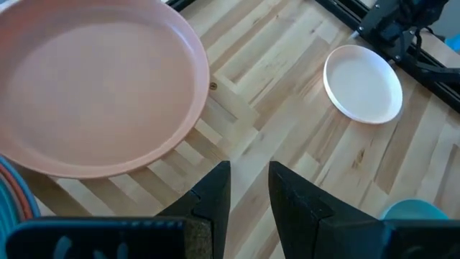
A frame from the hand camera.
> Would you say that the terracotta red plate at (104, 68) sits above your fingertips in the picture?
Yes.
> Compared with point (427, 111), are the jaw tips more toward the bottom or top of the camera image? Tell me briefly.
The jaw tips are closer to the bottom edge than point (427, 111).
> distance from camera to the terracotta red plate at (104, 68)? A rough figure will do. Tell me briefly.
The depth is 21 cm.
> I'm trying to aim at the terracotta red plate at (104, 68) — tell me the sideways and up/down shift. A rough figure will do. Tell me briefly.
Go 13 cm left and 4 cm up.
